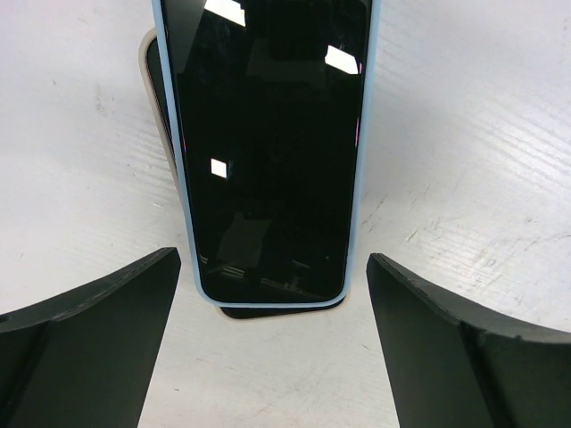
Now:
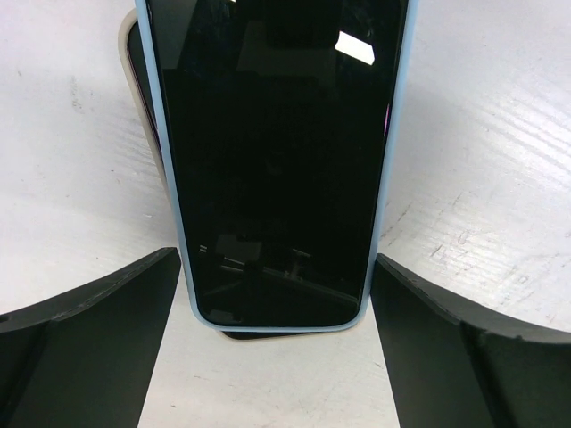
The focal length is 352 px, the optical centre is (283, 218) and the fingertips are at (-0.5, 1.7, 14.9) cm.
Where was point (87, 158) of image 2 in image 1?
[107, 154]
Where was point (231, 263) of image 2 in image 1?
[231, 244]
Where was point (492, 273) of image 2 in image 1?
[463, 257]
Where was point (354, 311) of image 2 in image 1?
[339, 287]
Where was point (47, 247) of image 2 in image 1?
[68, 235]
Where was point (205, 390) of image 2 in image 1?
[206, 373]
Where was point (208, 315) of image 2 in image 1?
[210, 291]
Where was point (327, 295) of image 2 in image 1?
[315, 271]
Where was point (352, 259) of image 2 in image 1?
[336, 239]
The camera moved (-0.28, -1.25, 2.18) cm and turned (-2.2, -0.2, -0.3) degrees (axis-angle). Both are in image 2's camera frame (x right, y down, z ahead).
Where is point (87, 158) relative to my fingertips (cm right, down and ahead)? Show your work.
In image 1: (107, 154)
Lens distortion: small
Without the rotation = (107, 154) rotated by (2.2, 0.2, 0.3) degrees = (108, 139)
Shift in x = 108 - 87 = 21 px
Pixels from centre = 108 - 283 = -175 px
Depth = (focal length * move right - pixels from centre * move ahead) / shift = (352 * (-0.28) - (-175) * 2.18) / 21 = (-98.56 - (-381.5)) / 21 = 282.94 / 21 = 13.5 cm
Right of the camera = (x - centre x) * depth / focal length = (87 - 283) * 13.5 / 352 = -7.5 cm
Down from the camera = (y - centre y) * depth / focal length = (158 - 218) * 13.5 / 352 = -2.3 cm
Offset = (right, down, depth) - fingertips = (-7.5, -2.3, 13.5) - (-0.5, 1.7, 14.9) = (-7.0, -4.0, -1.4) cm
Between the fingers? no
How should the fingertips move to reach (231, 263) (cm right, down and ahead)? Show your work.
In image 1: (231, 244)
Lens distortion: small
Without the rotation = (231, 244) rotated by (2.2, 0.2, 0.3) degrees = (232, 230)
Shift in y = 230 - 263 = -33 px
Pixels from centre = 230 - 218 = 12 px
Depth = (focal length * move down - pixels from centre * move ahead) / shift = (352 * (-1.25) - 12 * 2.18) / (-33) = (-440 - 26.16) / (-33) = -466.16 / (-33) = 14.1 cm
Right of the camera = (x - centre x) * depth / focal length = (231 - 283) * 14.1 / 352 = -2.1 cm
Down from the camera = (y - centre y) * depth / focal length = (263 - 218) * 14.1 / 352 = 1.8 cm
Offset = (right, down, depth) - fingertips = (-2.1, 1.8, 14.1) - (-0.5, 1.7, 14.9) = (-1.6, 0.1, -0.8) cm
Between the fingers? yes
